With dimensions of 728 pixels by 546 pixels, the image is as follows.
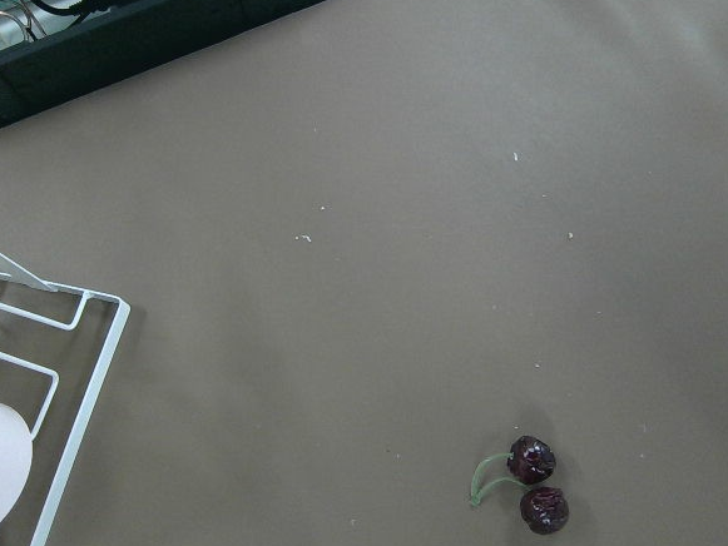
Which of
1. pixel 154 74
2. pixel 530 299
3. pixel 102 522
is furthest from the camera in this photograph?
pixel 154 74

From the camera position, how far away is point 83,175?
0.428 meters

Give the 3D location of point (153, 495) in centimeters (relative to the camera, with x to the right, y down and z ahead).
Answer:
(-12.6, 13.3, 34.5)

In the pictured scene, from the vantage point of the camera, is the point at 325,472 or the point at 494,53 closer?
the point at 325,472

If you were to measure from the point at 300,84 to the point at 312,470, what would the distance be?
28.7 cm

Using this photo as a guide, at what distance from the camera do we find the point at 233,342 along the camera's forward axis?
379 mm

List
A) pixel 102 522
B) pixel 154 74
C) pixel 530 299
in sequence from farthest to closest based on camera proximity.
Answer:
pixel 154 74
pixel 530 299
pixel 102 522

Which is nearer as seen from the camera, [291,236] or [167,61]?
[291,236]

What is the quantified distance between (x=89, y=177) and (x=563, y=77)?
0.368m

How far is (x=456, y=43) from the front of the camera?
1.539ft

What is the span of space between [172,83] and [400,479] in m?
0.342

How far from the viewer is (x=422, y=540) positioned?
335 mm

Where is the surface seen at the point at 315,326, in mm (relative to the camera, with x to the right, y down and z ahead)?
(-32, 35, 383)

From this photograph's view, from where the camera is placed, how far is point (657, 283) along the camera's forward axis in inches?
15.40

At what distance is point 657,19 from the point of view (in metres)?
0.476

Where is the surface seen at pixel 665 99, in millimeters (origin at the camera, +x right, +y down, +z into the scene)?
(229, -132, 447)

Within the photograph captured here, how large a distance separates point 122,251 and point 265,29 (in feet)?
0.711

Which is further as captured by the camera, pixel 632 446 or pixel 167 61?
pixel 167 61

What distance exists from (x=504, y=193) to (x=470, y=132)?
5.6 cm

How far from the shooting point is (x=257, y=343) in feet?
1.243

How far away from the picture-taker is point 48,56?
0.419 metres

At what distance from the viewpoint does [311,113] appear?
44.6 cm

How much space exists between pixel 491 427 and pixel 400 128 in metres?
0.225
